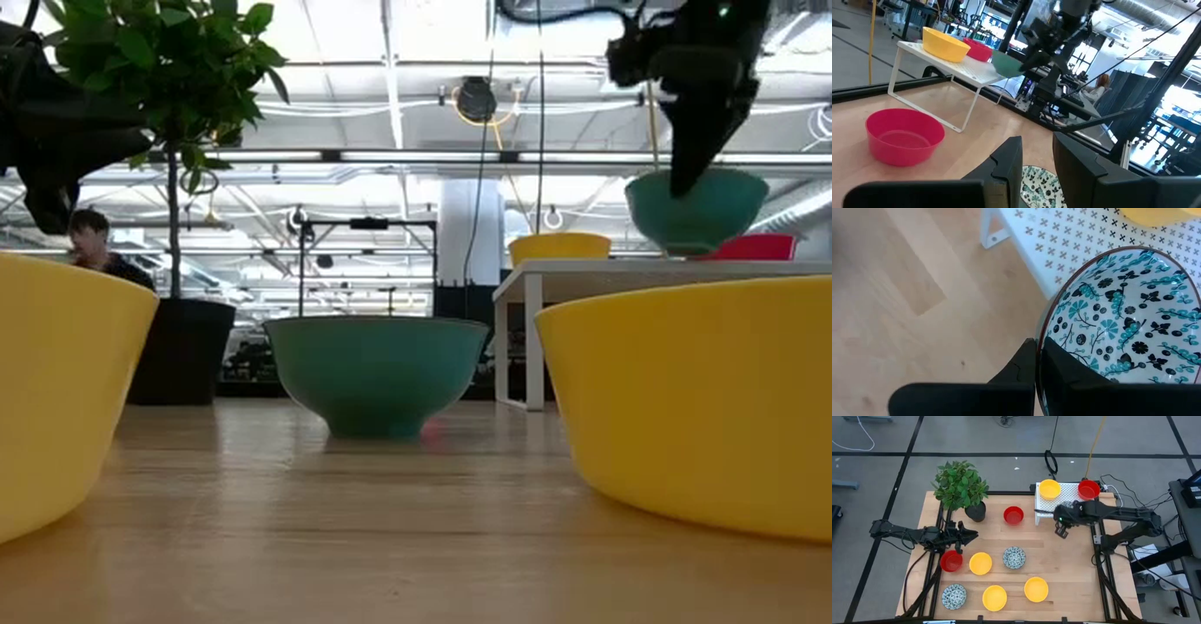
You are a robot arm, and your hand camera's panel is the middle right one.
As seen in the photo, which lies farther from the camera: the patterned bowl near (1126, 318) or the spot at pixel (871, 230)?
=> The spot at pixel (871, 230)
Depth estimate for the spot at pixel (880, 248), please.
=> Around 9.8 in
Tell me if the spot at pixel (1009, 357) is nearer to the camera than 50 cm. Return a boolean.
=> True
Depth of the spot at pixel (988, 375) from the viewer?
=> Around 11.2 in
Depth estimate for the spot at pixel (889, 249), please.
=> Around 9.9 in
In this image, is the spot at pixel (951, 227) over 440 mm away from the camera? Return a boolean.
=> False
